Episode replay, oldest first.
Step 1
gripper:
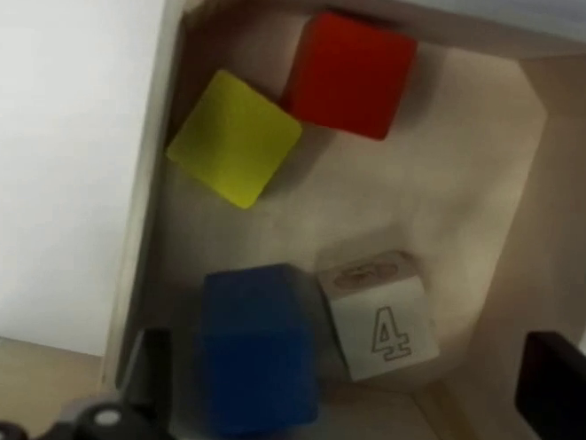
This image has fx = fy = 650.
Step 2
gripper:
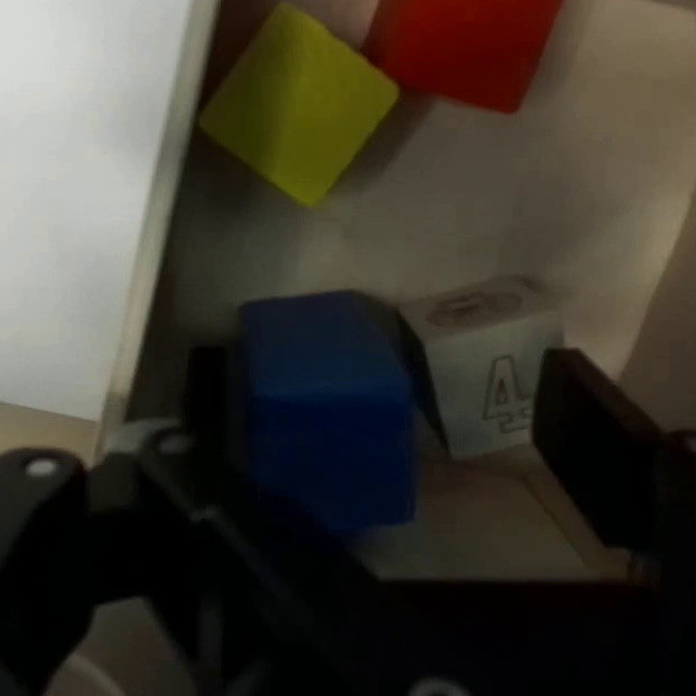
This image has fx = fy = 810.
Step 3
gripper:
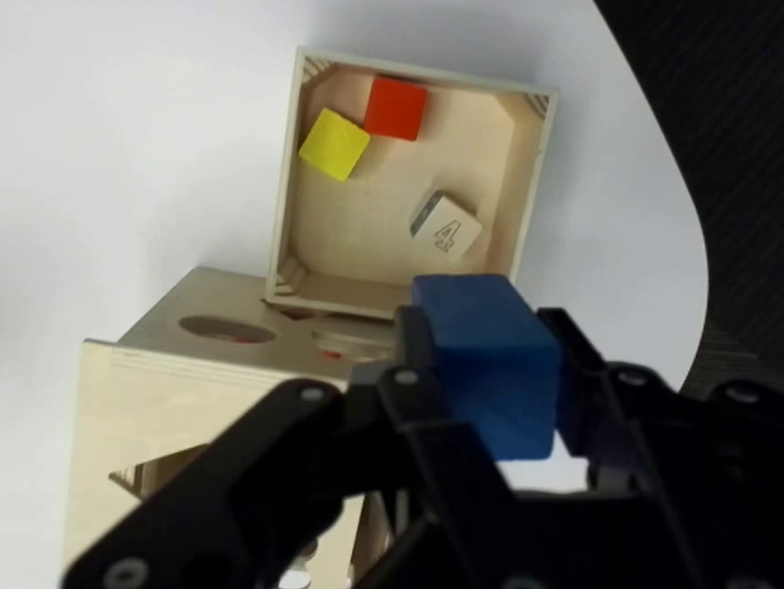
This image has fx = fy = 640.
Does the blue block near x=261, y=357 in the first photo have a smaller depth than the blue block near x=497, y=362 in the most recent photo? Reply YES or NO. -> NO
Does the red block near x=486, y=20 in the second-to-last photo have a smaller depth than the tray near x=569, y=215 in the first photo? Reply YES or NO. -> YES
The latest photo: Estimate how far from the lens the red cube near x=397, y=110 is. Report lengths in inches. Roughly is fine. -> roughly 14 inches
